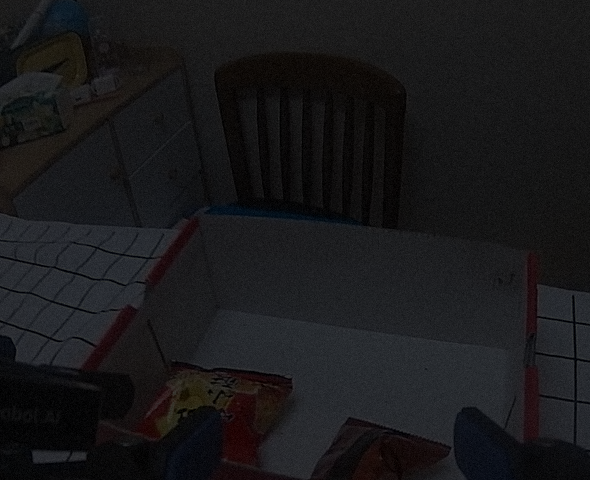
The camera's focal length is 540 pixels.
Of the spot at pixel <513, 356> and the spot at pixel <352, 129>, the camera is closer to the spot at pixel <513, 356>.
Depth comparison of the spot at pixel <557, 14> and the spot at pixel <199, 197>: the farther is the spot at pixel <199, 197>.
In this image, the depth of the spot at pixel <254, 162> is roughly 128.1cm.
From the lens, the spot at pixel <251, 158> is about 127.8cm away.
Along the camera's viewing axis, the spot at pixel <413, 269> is 41.5cm out.
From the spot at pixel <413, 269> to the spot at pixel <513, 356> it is 10.4cm.
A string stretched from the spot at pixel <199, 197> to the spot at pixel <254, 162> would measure 16.8cm.
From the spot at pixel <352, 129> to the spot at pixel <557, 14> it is 48.6cm.
